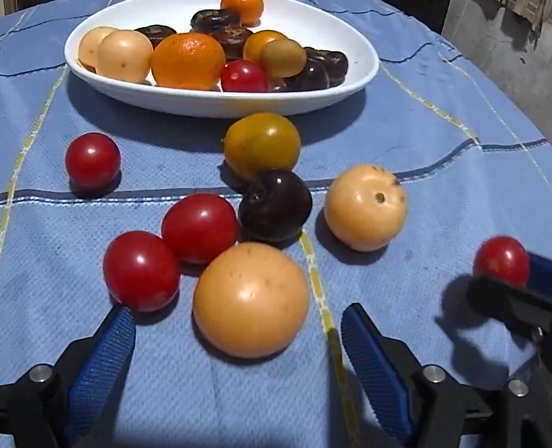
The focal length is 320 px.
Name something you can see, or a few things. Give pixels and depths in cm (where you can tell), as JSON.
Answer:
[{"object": "pale orange round fruit", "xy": [250, 299], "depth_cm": 10.4}, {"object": "blue checked cloth", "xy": [477, 172], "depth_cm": 19.6}, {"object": "white oval ceramic dish", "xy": [362, 72]}]

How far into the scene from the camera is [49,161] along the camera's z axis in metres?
0.154

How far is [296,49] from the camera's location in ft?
0.588

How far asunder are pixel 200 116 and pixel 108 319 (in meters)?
0.121

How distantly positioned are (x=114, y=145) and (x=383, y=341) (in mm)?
145

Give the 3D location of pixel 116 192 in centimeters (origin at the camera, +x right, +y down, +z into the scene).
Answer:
(-8.1, -1.6, 15.1)

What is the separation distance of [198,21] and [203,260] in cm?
23.8

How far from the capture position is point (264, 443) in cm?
10.0

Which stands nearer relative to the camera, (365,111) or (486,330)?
(486,330)

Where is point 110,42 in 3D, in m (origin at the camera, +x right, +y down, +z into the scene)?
(-0.098, -0.113, 0.157)

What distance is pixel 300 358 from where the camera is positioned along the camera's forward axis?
0.122m

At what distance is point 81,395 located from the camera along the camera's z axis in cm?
6.2

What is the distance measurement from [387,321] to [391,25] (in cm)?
44.1

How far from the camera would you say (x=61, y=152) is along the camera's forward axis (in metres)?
0.160

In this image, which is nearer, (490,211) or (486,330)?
(486,330)

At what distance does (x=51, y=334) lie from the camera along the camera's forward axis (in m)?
0.105

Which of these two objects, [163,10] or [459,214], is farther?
[163,10]

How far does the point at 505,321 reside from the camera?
0.104m
